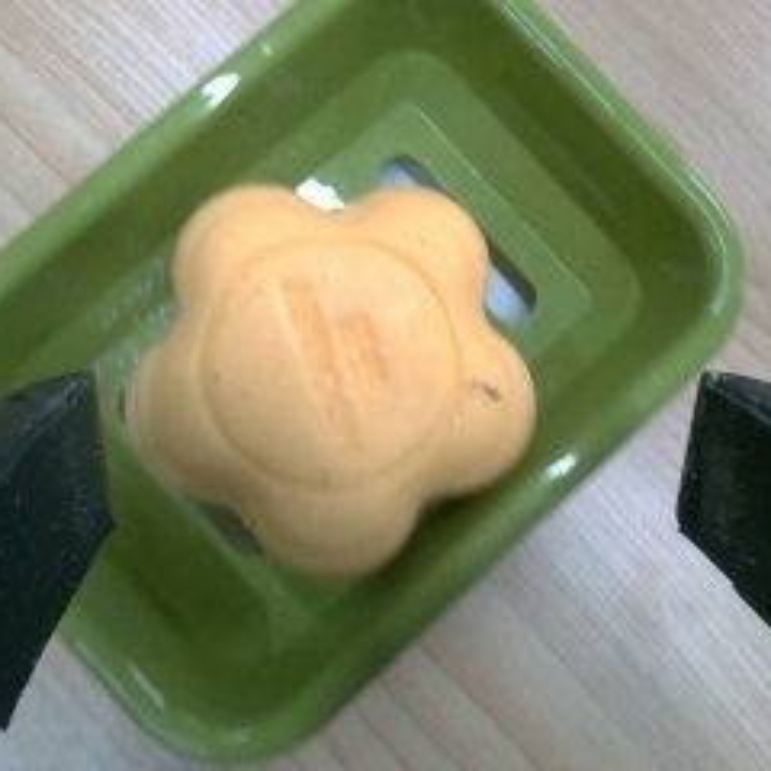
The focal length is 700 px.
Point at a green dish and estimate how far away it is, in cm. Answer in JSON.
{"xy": [444, 88], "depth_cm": 13.7}
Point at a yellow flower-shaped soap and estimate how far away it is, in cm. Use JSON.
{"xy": [329, 396], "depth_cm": 10.2}
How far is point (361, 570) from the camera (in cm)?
10.6
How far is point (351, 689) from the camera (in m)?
0.110
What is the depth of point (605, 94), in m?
0.121
